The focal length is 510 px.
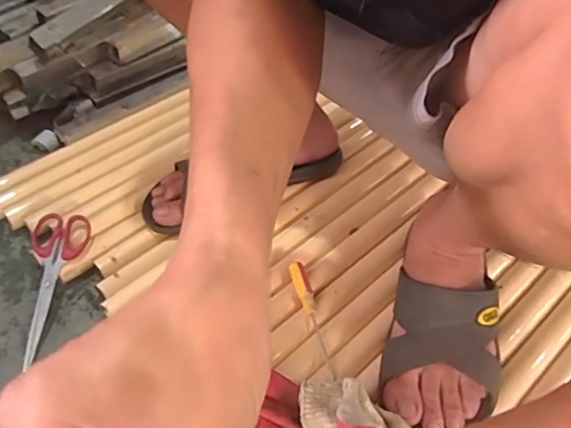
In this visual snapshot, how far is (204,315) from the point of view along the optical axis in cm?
17.1

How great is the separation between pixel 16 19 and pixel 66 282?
0.483 metres

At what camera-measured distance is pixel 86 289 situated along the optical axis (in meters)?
0.573

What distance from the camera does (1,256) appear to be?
59.5cm

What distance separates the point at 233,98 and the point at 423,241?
298 millimetres

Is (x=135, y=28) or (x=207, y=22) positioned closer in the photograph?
(x=207, y=22)

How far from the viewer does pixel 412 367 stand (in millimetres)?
450

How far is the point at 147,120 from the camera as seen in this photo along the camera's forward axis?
0.739 meters

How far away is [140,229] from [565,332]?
18.32 inches

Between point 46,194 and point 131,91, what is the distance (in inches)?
9.22

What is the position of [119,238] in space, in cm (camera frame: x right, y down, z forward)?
(-19.5, 2.9, 59.5)

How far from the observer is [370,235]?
0.593 metres

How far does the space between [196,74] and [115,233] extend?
365mm

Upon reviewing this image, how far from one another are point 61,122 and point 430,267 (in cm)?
55.5

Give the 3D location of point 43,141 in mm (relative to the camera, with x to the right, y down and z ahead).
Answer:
(-346, -103, 715)

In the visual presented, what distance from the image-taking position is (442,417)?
431mm

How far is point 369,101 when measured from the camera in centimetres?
46.5

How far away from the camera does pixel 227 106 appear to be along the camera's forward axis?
253 mm

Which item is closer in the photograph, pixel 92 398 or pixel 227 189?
pixel 92 398

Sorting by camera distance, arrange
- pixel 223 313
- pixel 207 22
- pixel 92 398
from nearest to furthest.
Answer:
pixel 92 398
pixel 223 313
pixel 207 22

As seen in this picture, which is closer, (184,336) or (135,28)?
(184,336)

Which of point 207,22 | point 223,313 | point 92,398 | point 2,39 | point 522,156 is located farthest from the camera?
point 2,39

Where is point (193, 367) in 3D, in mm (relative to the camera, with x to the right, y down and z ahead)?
(-29, 48, 161)
